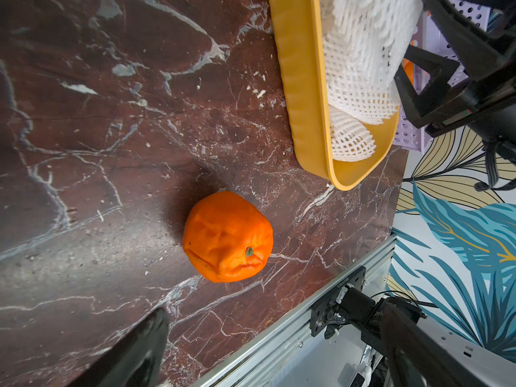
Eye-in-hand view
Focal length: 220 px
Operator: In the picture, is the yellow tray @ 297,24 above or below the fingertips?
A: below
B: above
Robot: B
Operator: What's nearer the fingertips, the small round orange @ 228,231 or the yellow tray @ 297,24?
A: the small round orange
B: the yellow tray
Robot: A
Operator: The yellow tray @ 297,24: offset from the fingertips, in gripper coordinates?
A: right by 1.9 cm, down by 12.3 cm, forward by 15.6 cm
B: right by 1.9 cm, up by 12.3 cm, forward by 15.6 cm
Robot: B
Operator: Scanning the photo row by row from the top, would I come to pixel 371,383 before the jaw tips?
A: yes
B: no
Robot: B
